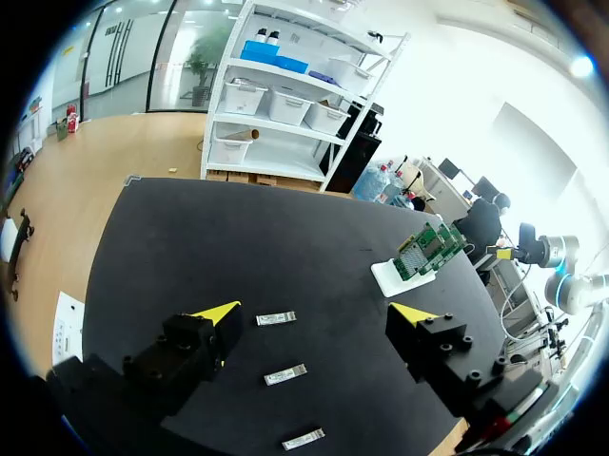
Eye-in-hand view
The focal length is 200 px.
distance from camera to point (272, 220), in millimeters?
That's 387 mm.
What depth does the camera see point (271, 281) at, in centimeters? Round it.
Looks like 30 cm.
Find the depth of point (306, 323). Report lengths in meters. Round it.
Its depth is about 0.28 m.
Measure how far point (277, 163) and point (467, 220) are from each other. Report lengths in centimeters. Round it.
193 cm or so.
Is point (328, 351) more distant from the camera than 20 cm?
yes
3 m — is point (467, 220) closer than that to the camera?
yes
